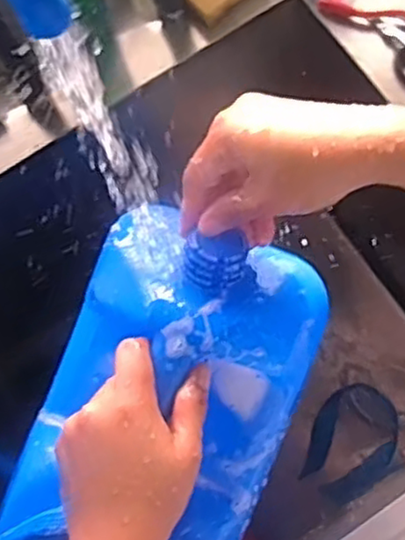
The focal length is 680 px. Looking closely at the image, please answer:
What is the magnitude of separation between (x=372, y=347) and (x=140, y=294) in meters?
0.565

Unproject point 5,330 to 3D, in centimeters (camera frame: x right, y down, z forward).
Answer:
(-17.0, 5.4, 61.5)

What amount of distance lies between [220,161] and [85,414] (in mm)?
161

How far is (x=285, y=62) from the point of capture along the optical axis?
0.686 m

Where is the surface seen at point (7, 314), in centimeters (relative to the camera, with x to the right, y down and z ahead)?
(-16.9, 4.0, 61.5)

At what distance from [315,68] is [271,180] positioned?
1.176 feet

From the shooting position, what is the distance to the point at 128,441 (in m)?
0.378

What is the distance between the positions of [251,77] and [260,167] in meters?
0.351

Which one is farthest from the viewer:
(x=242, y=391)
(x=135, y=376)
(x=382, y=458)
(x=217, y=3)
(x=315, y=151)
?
(x=382, y=458)

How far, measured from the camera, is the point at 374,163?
1.156 feet

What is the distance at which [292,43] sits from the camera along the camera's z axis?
680 mm

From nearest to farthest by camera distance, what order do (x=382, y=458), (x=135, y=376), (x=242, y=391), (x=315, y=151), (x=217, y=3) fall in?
(x=315, y=151), (x=135, y=376), (x=242, y=391), (x=217, y=3), (x=382, y=458)

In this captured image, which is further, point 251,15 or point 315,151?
point 251,15

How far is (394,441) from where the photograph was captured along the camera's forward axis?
84.4 cm

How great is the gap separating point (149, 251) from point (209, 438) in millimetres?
134

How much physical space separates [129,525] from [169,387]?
0.081 metres

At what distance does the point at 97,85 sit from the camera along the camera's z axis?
12.64 inches

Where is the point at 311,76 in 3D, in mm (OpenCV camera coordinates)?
(110, -191, 688)

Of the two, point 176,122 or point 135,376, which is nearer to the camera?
point 135,376

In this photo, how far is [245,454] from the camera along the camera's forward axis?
469mm

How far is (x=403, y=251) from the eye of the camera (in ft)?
2.847

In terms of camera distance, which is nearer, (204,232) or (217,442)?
(204,232)

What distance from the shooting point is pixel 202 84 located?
2.253 ft
